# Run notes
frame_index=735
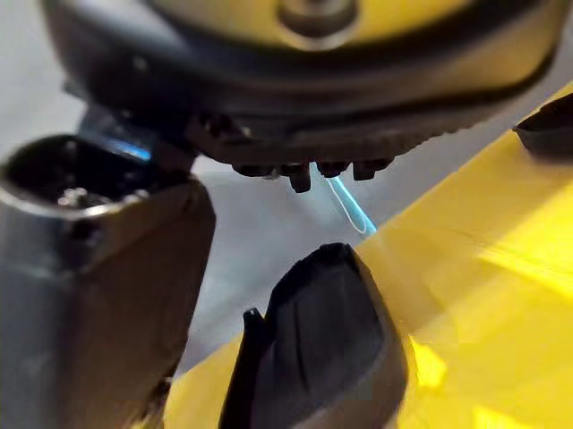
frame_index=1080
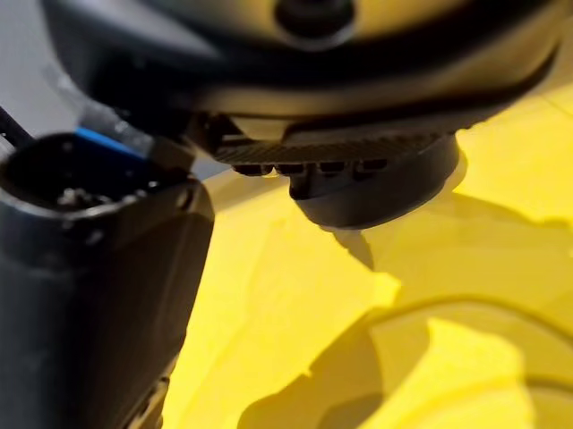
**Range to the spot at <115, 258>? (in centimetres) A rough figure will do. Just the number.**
5

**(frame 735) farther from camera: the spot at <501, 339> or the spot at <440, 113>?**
spot at <501, 339>

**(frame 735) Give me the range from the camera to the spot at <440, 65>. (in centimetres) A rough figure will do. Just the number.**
5

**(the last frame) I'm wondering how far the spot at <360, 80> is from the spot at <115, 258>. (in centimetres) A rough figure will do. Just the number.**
5

